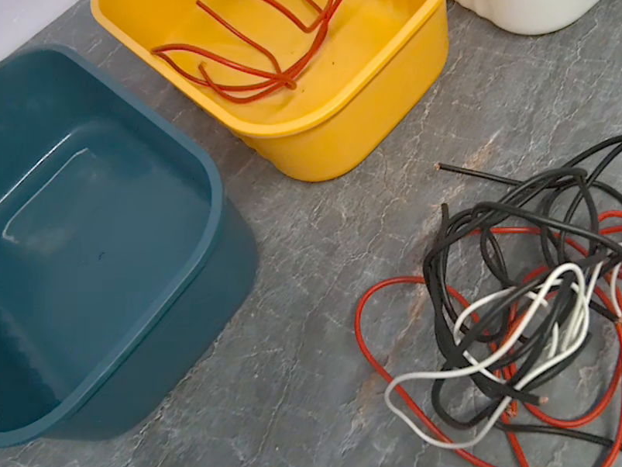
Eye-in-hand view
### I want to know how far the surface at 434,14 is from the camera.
From the viewpoint of this photo, the surface at 434,14 is 29.4 cm away.

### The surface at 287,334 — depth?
The camera is separated from the surface at 287,334 by 30.0 cm.

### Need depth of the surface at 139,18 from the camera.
The distance between the lens and the surface at 139,18 is 42.9 cm.

